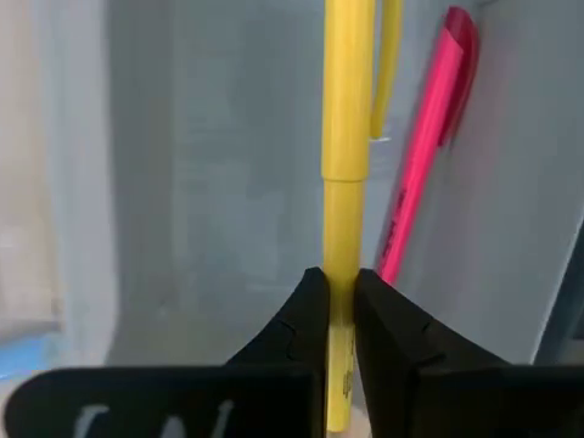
The pink marker seen at (425, 135) or the yellow marker seen at (342, 183), farther from camera?
Options: the yellow marker | the pink marker
the pink marker

What depth would a depth sensor at the camera report for point (67, 265)?
Options: 87.0 centimeters | 9.1 centimeters | 19.3 centimeters | 41.0 centimeters
19.3 centimeters

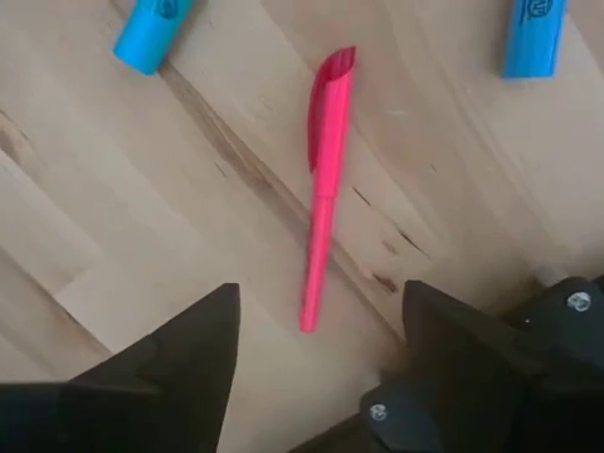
Point (483, 84) or point (302, 342), farther from camera?
Options: point (483, 84) | point (302, 342)
point (302, 342)

What depth would a depth sensor at the camera report for the pink marker seen at (322, 176)?
Options: 8.3 centimeters | 18.6 centimeters | 12.4 centimeters
18.6 centimeters

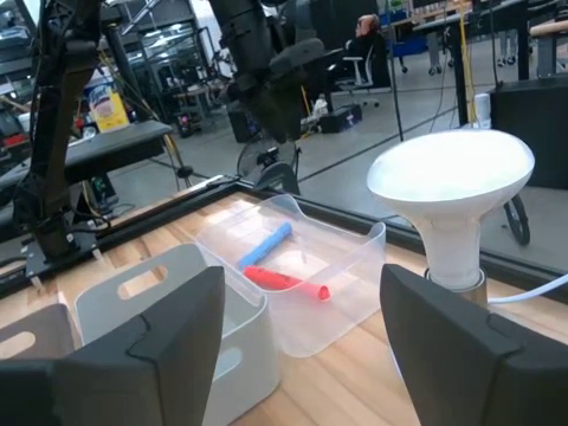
Point (234, 104) or point (120, 353), farther from camera?
Options: point (120, 353) | point (234, 104)
point (234, 104)

What depth would a depth sensor at the camera report for point (236, 376)?
Options: 41.6 centimeters | 28.7 centimeters
28.7 centimeters

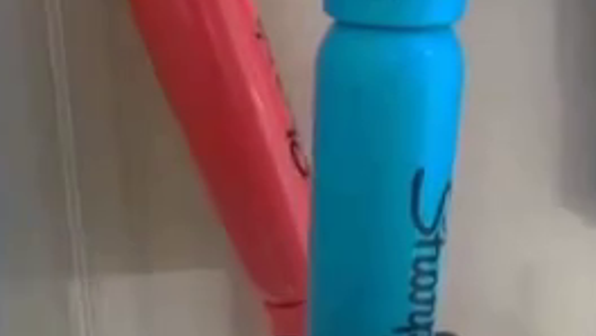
The red marker seen at (197, 57) or the blue marker seen at (380, 260), farther from camera?
Options: the blue marker | the red marker
the red marker

What depth would a depth sensor at the camera report for point (109, 240)?
Options: 18.5 centimeters | 8.8 centimeters | 12.8 centimeters | 6.1 centimeters
12.8 centimeters

